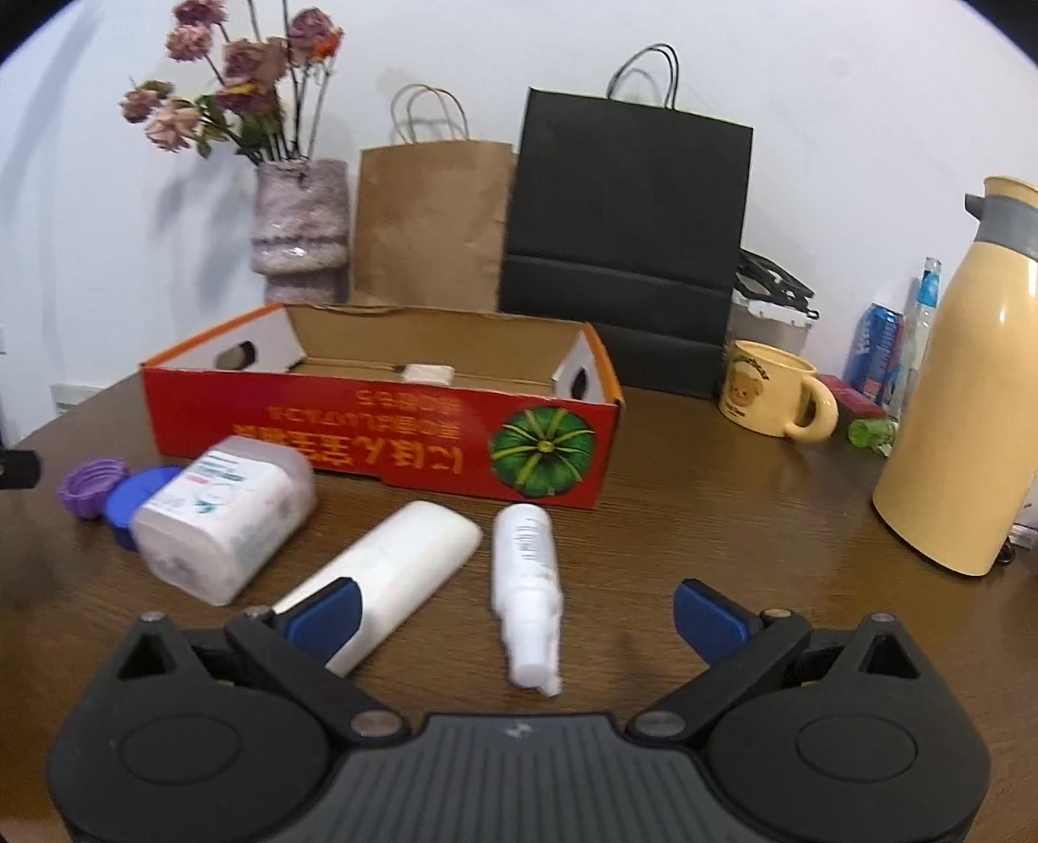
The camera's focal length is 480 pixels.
the yellow mug range from camera = 43.4 centimeters
distant one of the red cardboard box, the brown paper bag = the brown paper bag
sensor-to-white bottle located at column 524, row 569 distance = 20.4 centimeters
width across the white bottle located at column 524, row 569 = 2.9 centimeters
